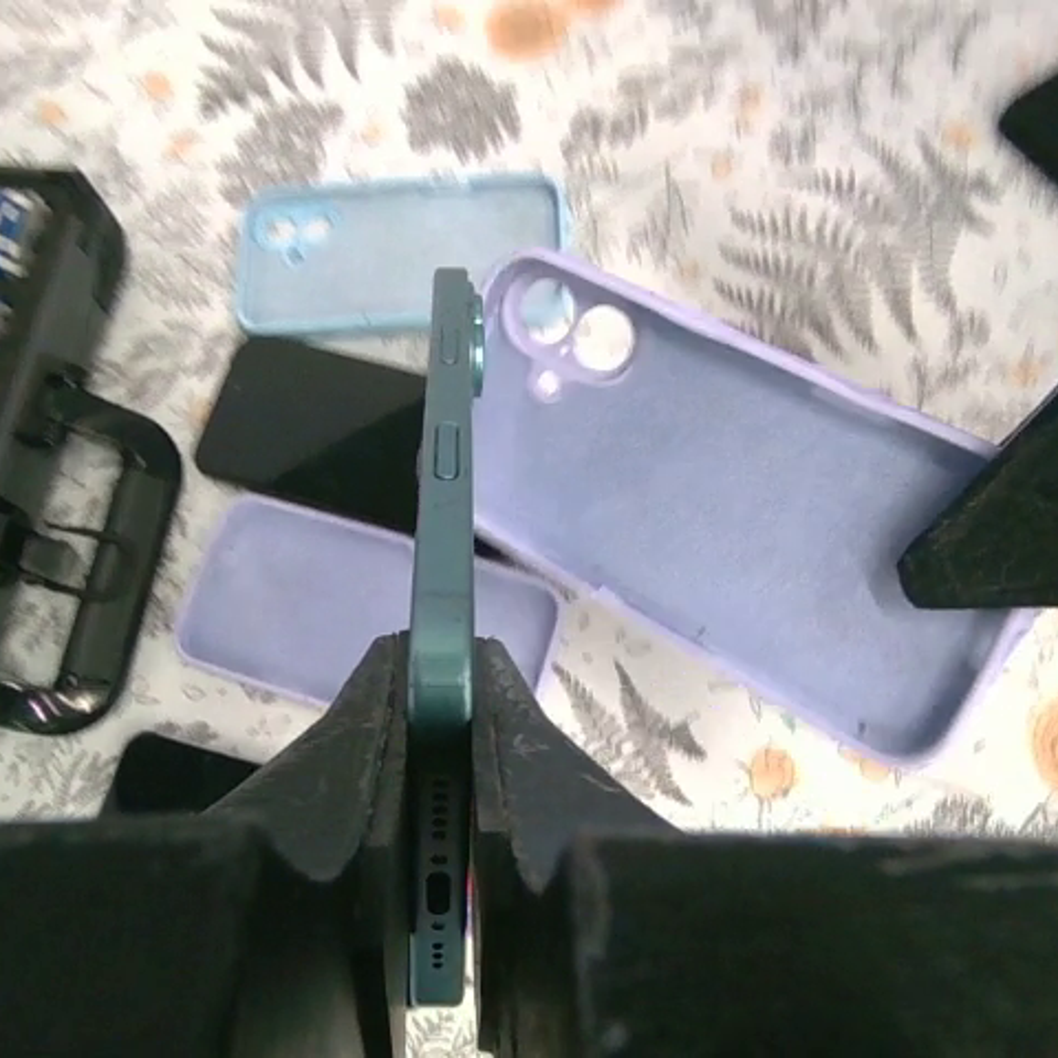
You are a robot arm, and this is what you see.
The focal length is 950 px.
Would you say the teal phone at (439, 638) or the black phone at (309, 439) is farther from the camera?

The more distant is the black phone.

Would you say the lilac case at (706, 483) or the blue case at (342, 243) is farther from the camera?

The more distant is the blue case.

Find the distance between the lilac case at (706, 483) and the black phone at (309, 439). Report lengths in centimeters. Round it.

Just about 22 centimeters.

